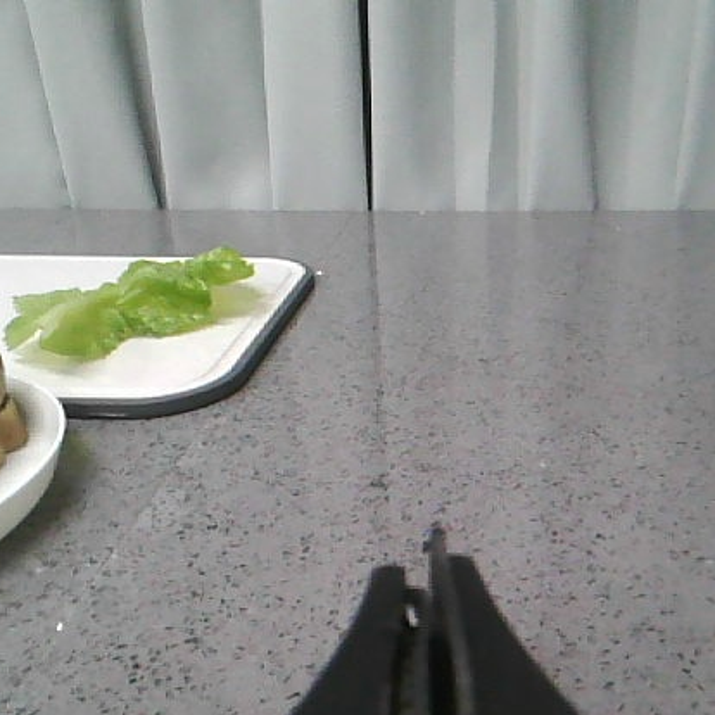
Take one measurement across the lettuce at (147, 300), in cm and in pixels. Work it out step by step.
Actual span: about 14.3 cm
Endpoints: (5, 342), (252, 269)
Span in the image = sqrt((252 - 5)^2 + (342 - 269)^2) = 258 px
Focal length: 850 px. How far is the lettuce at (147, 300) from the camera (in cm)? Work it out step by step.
Depth = focal length * actual span / span in the image = 850 * 14.3 / 258 = 47.1 cm
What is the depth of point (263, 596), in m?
0.267
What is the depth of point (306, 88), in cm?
73.0
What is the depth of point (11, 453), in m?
0.351
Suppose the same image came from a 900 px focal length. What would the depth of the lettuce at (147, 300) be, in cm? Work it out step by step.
Depth = focal length * actual span / span in the image = 900 * 14.3 / 258 = 49.9 cm
